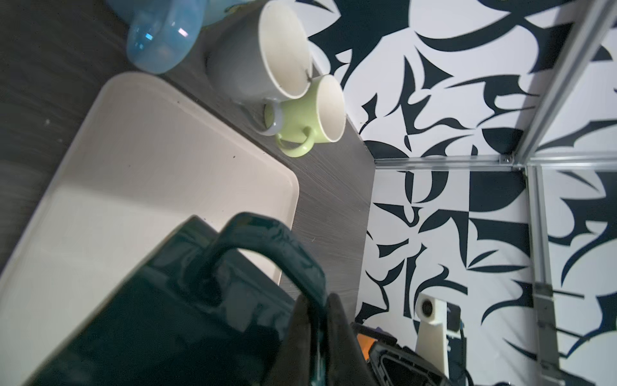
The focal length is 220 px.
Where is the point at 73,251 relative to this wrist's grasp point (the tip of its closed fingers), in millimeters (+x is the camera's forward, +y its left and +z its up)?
(67, 182, 4)

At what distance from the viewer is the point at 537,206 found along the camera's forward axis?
1.926 ft

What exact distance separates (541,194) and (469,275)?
11.05 inches

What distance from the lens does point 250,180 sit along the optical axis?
307mm

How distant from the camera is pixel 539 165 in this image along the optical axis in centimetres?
61.4

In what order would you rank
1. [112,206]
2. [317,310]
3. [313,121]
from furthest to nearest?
[313,121] > [112,206] > [317,310]

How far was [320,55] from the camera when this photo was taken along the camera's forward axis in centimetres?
46.5

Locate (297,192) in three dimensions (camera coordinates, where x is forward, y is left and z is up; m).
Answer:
(0.387, 0.031, -0.011)

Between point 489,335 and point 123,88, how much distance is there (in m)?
0.857

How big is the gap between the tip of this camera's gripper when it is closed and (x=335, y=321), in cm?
2.2

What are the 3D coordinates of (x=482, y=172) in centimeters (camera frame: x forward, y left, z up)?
(69.4, -53.8, 3.8)

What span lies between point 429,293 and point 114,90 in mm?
805

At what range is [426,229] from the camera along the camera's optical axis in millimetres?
721

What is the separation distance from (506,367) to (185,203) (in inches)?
31.30

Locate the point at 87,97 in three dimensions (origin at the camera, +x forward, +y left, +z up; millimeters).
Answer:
(167, 177, 64)

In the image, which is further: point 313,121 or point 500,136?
point 500,136

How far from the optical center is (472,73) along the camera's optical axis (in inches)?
17.55

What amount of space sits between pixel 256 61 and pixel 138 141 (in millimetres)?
125

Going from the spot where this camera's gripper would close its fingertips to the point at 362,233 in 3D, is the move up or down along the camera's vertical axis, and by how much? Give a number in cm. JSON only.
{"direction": "down", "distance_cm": 9.9}

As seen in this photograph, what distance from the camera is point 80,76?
164mm

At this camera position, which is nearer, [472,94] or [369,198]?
[472,94]

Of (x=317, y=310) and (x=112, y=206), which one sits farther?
(x=112, y=206)

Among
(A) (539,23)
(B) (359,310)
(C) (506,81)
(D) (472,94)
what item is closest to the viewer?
(A) (539,23)

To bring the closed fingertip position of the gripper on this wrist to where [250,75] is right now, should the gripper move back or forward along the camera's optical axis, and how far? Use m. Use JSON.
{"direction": "forward", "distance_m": 0.110}

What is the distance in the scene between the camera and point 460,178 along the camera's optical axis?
2.363 ft

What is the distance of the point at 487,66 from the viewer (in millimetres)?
425

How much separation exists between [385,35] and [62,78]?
44.4 cm
